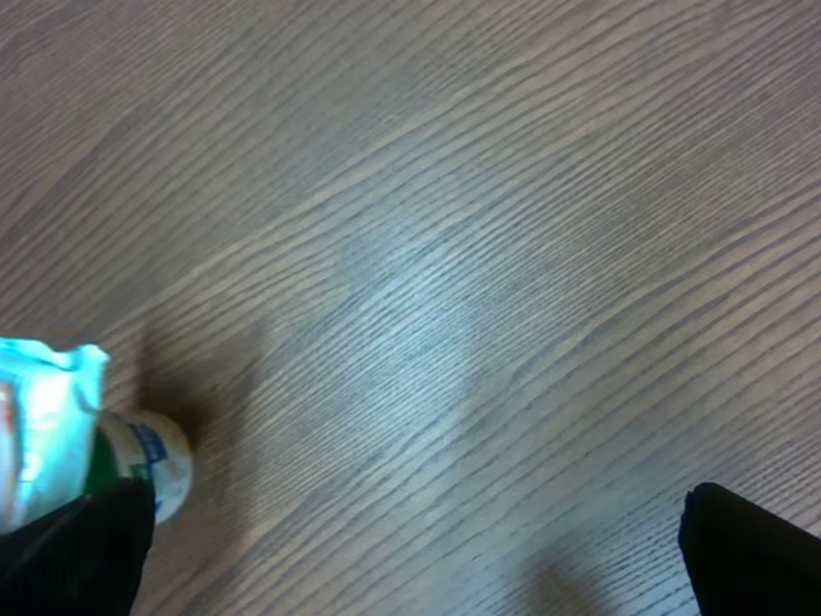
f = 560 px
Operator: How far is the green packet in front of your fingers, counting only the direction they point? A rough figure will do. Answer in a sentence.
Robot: To be level with the green packet, the gripper must still advance 11 cm.
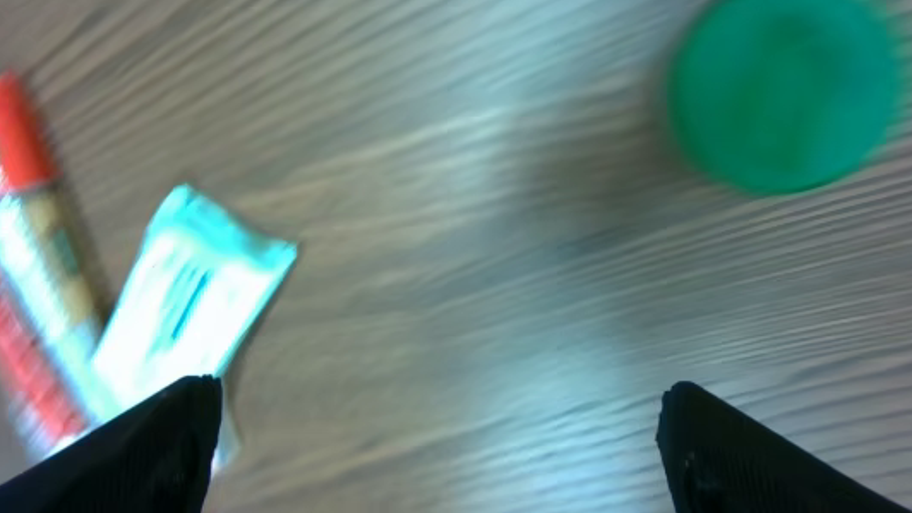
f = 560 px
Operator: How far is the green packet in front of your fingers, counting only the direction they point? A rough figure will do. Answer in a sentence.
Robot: To be level with the green packet, the gripper must still advance 18 cm.
